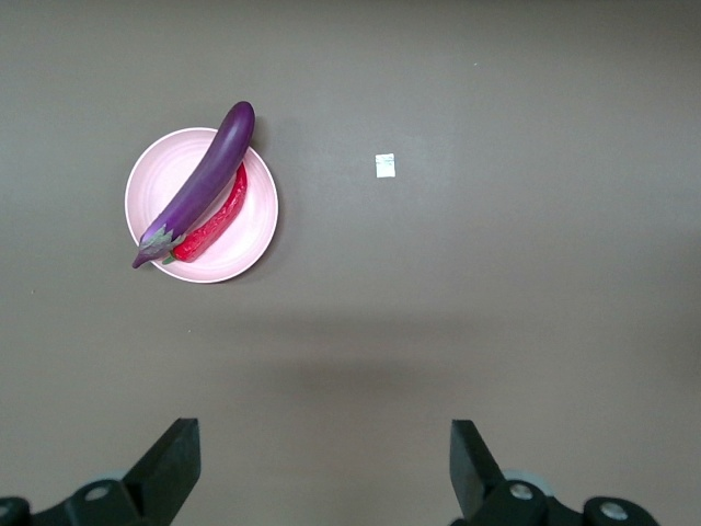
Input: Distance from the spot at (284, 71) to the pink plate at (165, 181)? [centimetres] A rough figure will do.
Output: Roughly 21cm in a straight line.
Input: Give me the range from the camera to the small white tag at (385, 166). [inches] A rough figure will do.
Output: 22in, roughly.
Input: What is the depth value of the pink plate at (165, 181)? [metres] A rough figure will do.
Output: Estimated at 0.56m.
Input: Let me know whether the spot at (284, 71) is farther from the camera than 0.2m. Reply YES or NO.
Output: YES
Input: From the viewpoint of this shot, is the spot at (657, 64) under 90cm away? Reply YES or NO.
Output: YES
